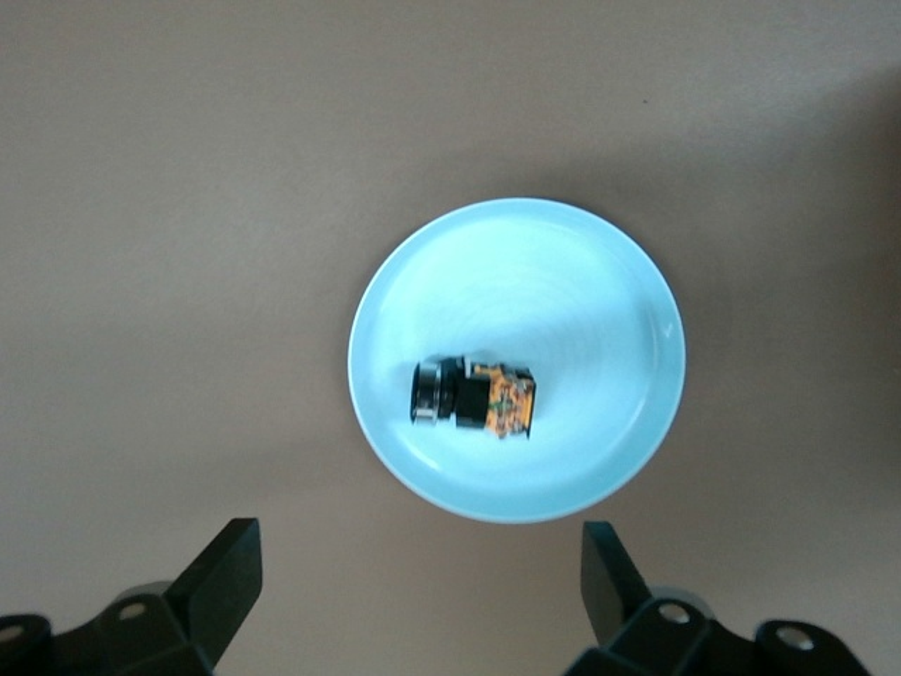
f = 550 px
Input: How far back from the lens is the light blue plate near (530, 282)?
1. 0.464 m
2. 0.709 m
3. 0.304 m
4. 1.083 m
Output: 3
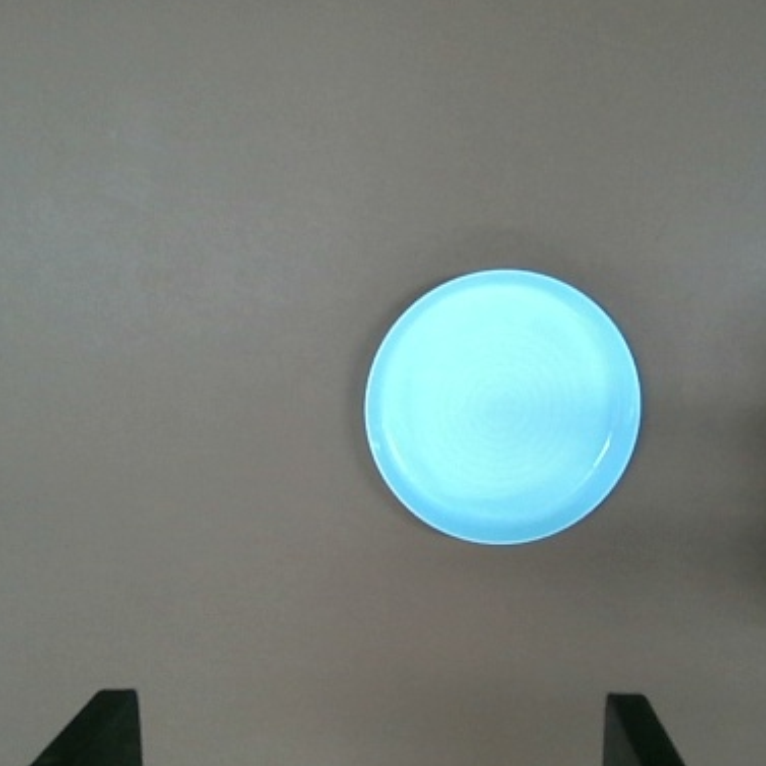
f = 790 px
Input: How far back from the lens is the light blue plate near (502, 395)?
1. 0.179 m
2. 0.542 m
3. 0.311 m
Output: 2
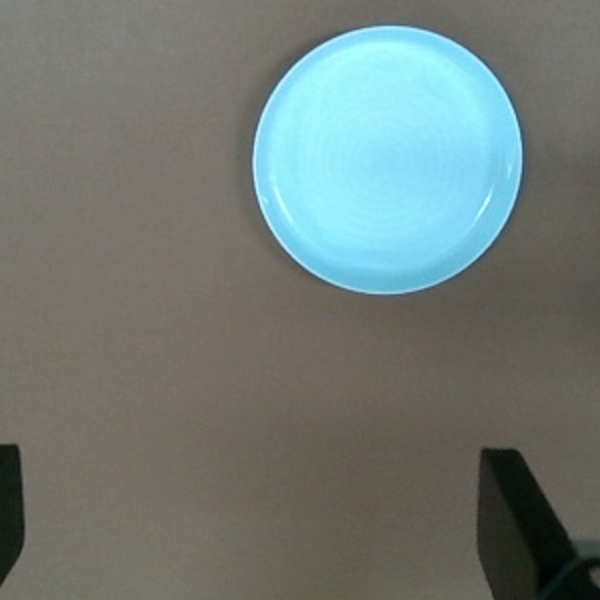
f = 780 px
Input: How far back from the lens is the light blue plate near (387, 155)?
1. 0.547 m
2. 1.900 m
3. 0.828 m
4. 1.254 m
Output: 1
